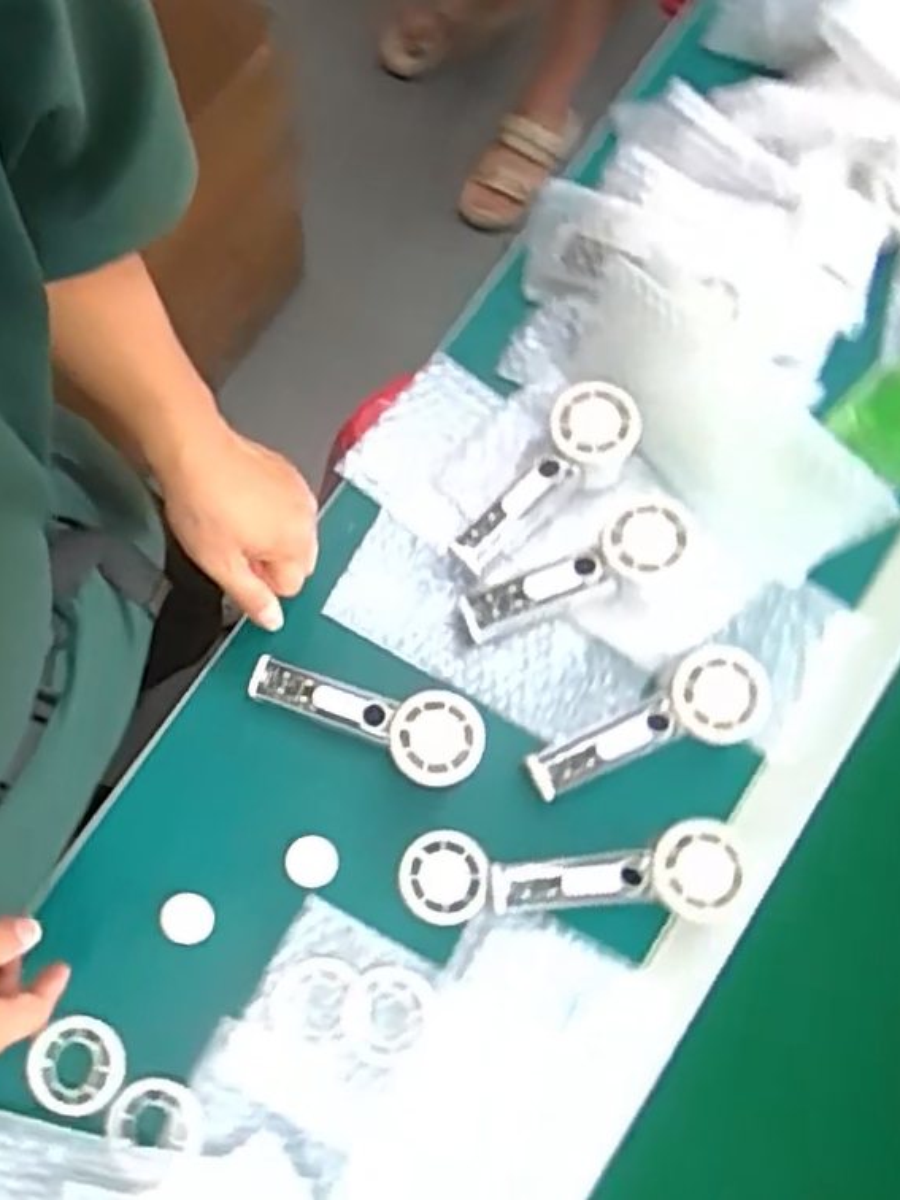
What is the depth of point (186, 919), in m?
0.654
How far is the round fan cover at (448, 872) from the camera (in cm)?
66.2
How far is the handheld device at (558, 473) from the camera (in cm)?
68.3
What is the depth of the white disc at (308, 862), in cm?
66.7
